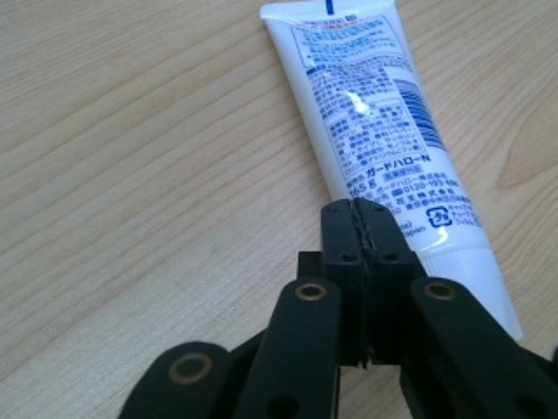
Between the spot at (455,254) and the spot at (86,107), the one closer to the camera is the spot at (455,254).
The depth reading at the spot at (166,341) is 12.8 centimeters.
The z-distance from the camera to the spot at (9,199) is 14.7 centimeters.
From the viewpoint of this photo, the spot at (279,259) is 13.6 centimeters away.
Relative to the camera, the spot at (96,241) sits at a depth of 14.0 centimeters.
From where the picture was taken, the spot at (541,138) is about 15.1 centimeters away.
